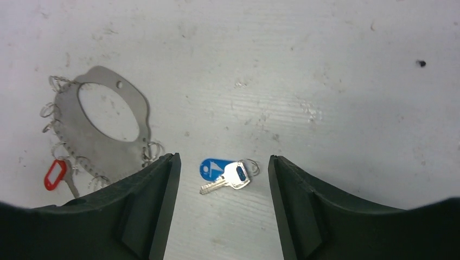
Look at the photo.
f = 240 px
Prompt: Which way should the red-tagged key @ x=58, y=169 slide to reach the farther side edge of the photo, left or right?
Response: right

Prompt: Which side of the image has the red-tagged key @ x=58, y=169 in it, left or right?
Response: left

